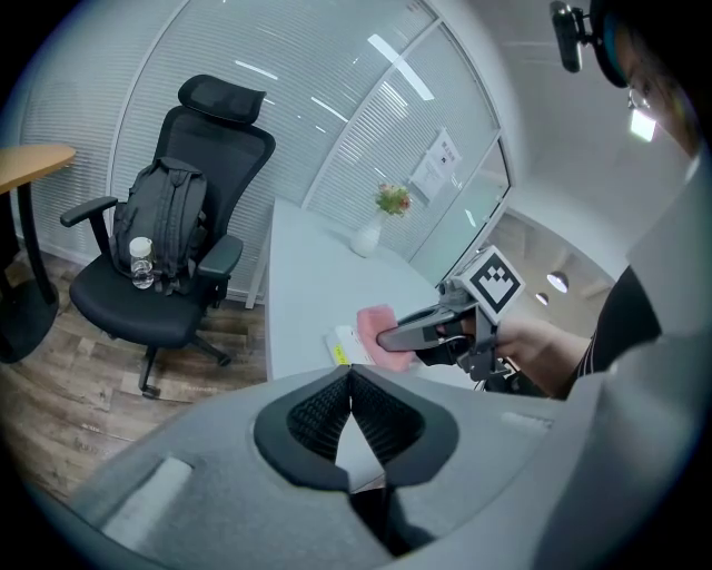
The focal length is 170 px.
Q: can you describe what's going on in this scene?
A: it's an office-like room with a pale table, a black swivel chair and a glass partition with blinds. someone on the right is using a hand-held gripper with a square marker on it to work at the table. a backpack and a clear bottle are sitting on the chair.
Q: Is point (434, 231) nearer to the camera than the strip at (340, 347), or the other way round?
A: The strip at (340, 347) is in front.
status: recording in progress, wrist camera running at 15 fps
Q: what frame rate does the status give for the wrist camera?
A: 15 fps
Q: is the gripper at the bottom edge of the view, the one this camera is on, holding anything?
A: it doesn't look like it's gripping anything.
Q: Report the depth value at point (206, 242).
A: About 548 mm from the camera.
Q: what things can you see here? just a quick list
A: office chair, backpack, bottle, vase of flowers, table, pink cloth, grippers, person
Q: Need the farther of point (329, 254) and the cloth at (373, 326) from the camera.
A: Point (329, 254).
